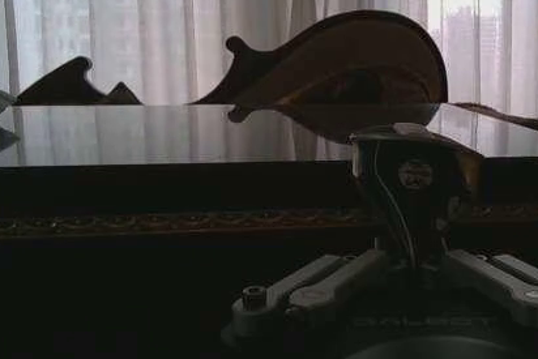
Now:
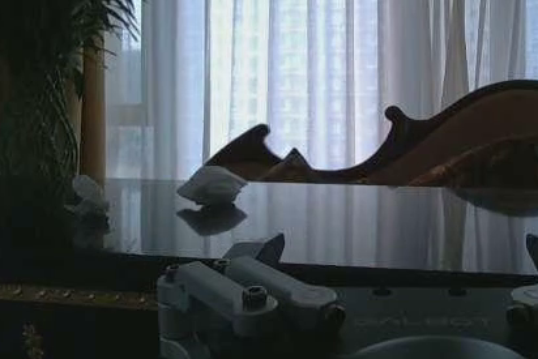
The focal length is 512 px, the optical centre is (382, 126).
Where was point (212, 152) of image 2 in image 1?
[20, 91]
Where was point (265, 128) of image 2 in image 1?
[86, 62]
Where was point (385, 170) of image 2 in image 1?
[229, 105]
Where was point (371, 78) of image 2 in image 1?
[213, 10]
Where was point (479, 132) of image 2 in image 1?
[326, 64]
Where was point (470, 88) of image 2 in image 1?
[319, 21]
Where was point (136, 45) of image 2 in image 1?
out of view
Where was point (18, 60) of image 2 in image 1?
out of view
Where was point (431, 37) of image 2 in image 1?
out of view
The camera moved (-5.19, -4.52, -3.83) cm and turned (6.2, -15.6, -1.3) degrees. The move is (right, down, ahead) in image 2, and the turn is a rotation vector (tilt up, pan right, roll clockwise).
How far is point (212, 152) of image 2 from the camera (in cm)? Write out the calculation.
Match in image 1: (20, 91)
Lens distortion: too large to triangulate
Depth by eye ≈ 273.7 cm
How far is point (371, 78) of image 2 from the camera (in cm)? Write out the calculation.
Match in image 1: (213, 10)
Lens distortion: small
Without the rotation = (213, 10) rotated by (-6.2, 15.6, 1.3) degrees = (362, 70)
Parallax in x = 362 − 371 = -9 px, too small to triangulate
Depth by eye ≈ 263.5 cm
